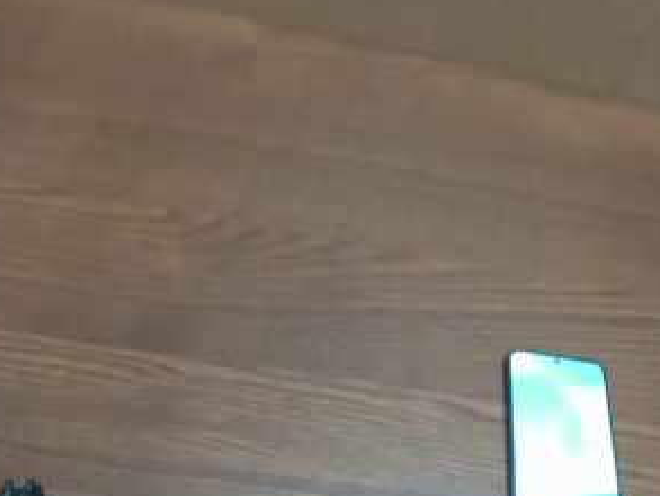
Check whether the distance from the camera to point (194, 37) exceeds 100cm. Nope.
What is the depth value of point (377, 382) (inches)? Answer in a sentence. The range from the camera to point (377, 382) is 19.5in.
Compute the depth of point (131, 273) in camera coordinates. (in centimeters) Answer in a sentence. Point (131, 273) has a depth from the camera of 52.2cm.
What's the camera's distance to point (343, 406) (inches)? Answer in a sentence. Relative to the camera, point (343, 406) sits at a depth of 18.9in.
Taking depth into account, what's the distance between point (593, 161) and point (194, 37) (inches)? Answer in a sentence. The distance separating point (593, 161) and point (194, 37) is roughly 15.2in.
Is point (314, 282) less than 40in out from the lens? Yep.
